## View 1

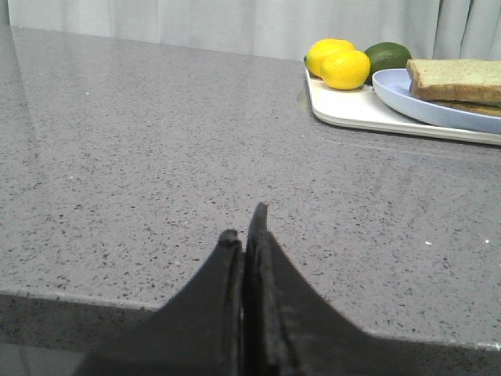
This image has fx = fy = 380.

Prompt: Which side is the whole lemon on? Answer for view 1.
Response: Right.

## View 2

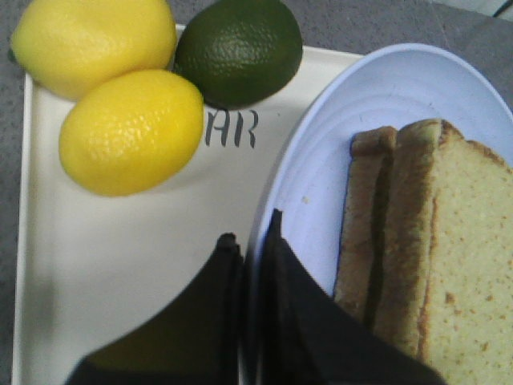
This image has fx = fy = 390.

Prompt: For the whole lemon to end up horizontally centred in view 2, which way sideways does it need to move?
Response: Right.

